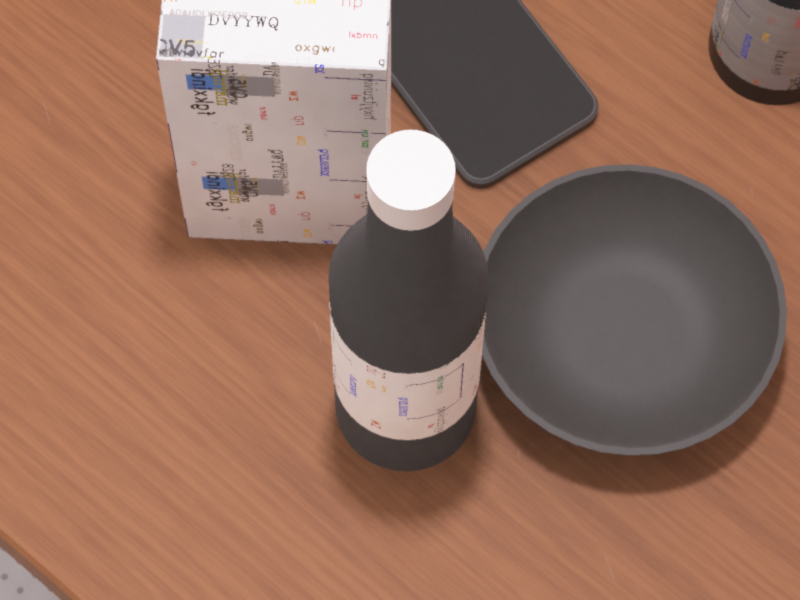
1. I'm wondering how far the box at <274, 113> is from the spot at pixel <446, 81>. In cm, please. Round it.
About 16 centimeters.
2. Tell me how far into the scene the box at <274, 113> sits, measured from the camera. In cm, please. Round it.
About 98 centimeters.
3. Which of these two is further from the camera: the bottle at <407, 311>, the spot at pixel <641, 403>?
The spot at pixel <641, 403>.
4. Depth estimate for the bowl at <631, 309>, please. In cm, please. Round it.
About 108 centimeters.
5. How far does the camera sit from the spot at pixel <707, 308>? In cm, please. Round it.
About 108 centimeters.
